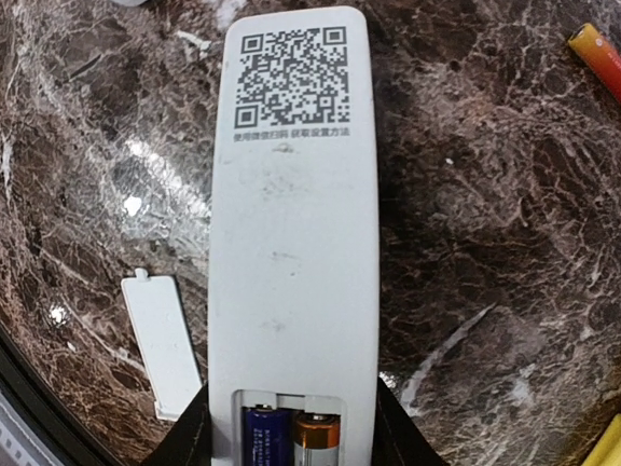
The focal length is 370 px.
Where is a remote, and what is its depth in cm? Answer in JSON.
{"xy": [293, 250], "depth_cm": 7.1}
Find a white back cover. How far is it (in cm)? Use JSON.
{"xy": [162, 342], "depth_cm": 12.6}
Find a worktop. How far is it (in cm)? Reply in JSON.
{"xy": [478, 272], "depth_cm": 10.0}
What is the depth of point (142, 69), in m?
0.114
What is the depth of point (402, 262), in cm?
10.5
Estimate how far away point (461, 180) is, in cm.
9.8
